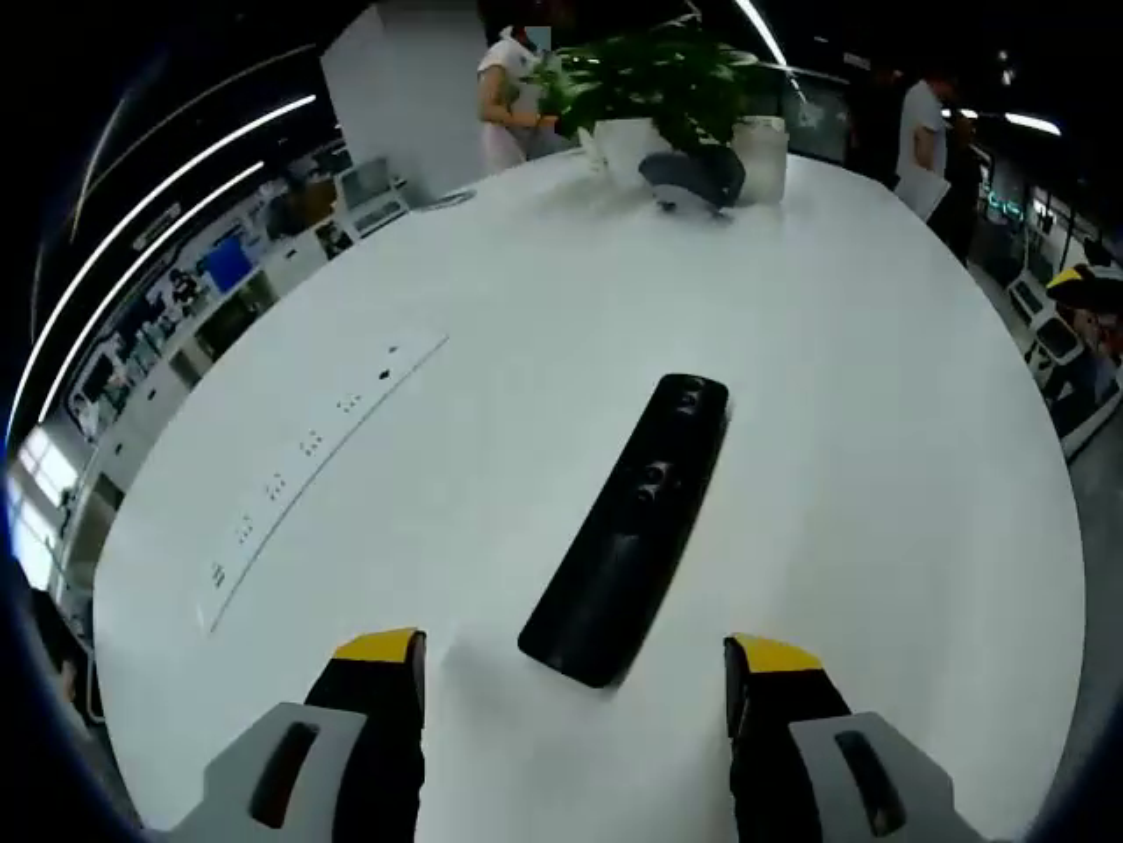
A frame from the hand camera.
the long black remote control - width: 4.2 cm
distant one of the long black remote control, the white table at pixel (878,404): The white table
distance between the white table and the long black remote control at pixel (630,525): 18.8 cm
